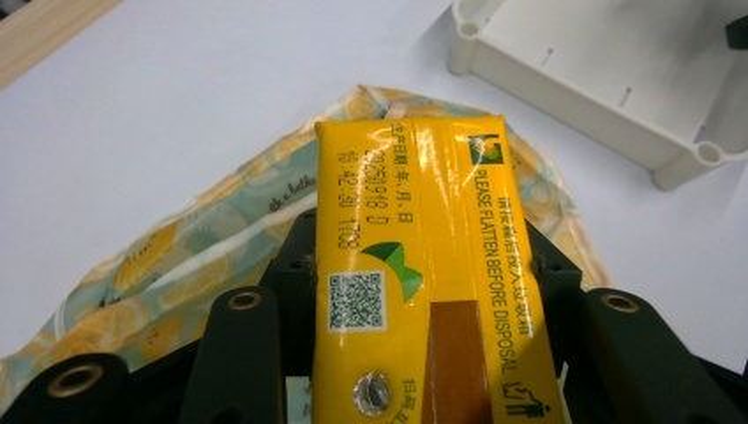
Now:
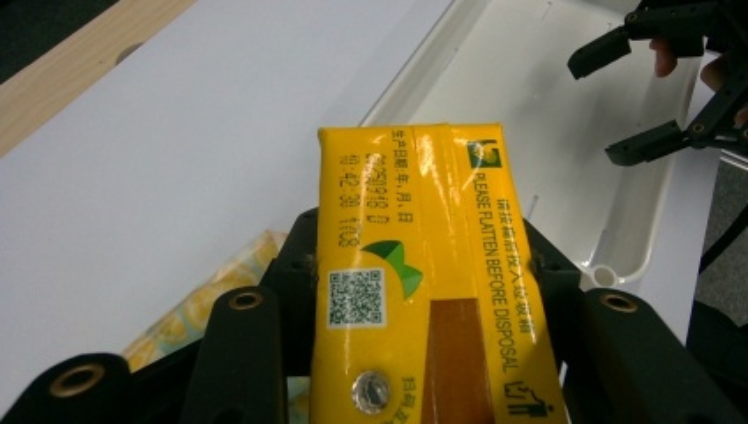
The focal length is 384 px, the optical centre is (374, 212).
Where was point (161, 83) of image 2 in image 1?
out of view
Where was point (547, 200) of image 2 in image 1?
[641, 94]
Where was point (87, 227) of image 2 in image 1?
[180, 80]
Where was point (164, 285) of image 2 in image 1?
[252, 136]
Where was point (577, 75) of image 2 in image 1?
out of view
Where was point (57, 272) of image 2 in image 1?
[153, 117]
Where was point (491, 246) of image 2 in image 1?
moved
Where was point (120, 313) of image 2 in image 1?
[211, 157]
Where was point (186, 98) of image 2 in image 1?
out of view
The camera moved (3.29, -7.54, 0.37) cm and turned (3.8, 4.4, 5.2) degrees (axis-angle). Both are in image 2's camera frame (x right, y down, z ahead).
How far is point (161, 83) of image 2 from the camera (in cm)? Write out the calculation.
In image 1: out of view, so can't triangulate
Depth: about 33.3 cm
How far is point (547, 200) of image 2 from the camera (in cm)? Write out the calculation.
In image 1: (641, 94)
Lens distortion: small
Corrected for the turn = (641, 94) rotated by (-3.8, -4.4, -5.2) degrees = (585, 105)
Parallax in y = 105 - 200 = -95 px
Pixels from centre = 105 - 212 = -107 px
Depth = (focal length * move down - pixels from centre * move ahead) / parallax = (384 * (-7.54) - (-107) * 0.37) / (-95) = (-2895.36 - (-39.59)) / (-95) = -2855.77 / (-95) = 30.1 cm
